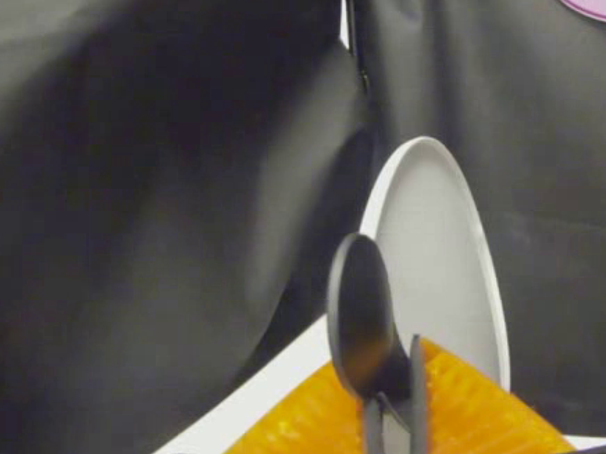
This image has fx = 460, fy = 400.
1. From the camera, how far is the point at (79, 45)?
~26.8cm.
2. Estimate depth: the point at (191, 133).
~37.6cm.
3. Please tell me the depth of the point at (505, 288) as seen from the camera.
~65.4cm.
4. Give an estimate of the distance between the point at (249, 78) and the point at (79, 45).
~18.8cm.
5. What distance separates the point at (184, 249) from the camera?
~37.7cm.
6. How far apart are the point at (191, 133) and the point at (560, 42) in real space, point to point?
~51.5cm.
